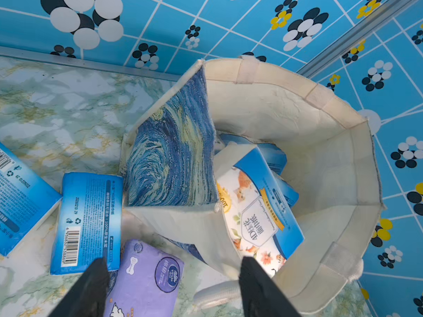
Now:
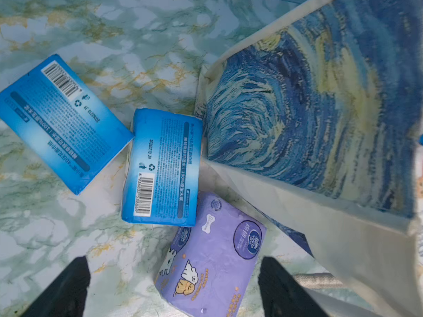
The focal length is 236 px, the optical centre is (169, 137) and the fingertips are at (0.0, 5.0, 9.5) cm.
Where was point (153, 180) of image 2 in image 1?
[79, 232]
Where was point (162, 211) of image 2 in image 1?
[88, 259]
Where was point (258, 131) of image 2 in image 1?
[156, 175]
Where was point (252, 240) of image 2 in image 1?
[171, 274]
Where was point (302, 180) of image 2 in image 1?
[179, 201]
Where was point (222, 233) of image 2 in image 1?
[144, 271]
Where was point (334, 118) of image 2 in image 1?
[189, 157]
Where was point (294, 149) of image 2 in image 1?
[175, 182]
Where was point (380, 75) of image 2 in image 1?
[199, 128]
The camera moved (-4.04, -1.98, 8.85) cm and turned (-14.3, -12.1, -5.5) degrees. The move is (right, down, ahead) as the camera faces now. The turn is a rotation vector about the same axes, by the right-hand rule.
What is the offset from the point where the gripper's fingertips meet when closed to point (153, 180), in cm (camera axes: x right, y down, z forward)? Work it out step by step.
Same point in image 1: (79, 232)
Lens distortion: small
With the camera's turn undone = (79, 232) rotated by (14.3, 12.1, 5.5) degrees = (131, 160)
Parallax in x = 131 - 153 = -22 px
Pixels from centre = 131 - 169 = -38 px
Depth = (focal length * move right - pixels from centre * move ahead) / parallax = (236 * (-4.04) - (-38) * 8.85) / (-22) = (-953.44 - (-336.3)) / (-22) = -617.14 / (-22) = 28.1 cm
Right of the camera: about -1.9 cm
Down from the camera: about 4.9 cm
Offset = (right, down, depth) - fingertips = (-1.9, 4.9, 28.1) - (0.0, 5.0, 9.5) = (-1.9, -0.1, 18.6) cm
If I closed now, would that point be between the fingertips? no
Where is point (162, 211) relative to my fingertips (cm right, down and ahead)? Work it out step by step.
Same point in image 1: (88, 259)
Lens distortion: small, but non-square pixels can throw off triangulation
Estimated depth: about 28.0 cm
Right of the camera: about -0.8 cm
Down from the camera: about 8.3 cm
Offset = (right, down, depth) - fingertips = (-0.8, 8.3, 28.0) - (0.0, 5.0, 9.5) = (-0.8, 3.3, 18.5) cm
If I closed now, would that point be between the fingertips? no
